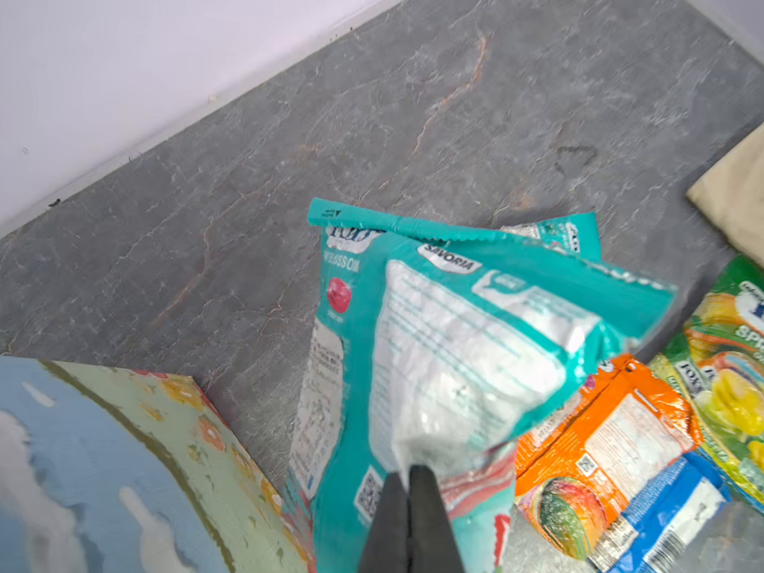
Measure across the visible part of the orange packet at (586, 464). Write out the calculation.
Real size: about 15.3 cm
Opposite edges: (530, 521), (667, 383)
Size in the image = sqrt((667 - 530)^2 + (521 - 383)^2) = 194 px
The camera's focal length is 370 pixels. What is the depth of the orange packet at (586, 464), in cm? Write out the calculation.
Depth = focal length * real size / size in the image = 370 * 15.3 / 194 = 29.2 cm
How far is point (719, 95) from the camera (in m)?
0.402
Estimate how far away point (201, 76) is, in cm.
44.2
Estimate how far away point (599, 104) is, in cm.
41.0
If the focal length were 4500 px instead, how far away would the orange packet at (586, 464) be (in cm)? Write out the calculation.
Depth = focal length * real size / size in the image = 4500 * 15.3 / 194 = 354.9 cm
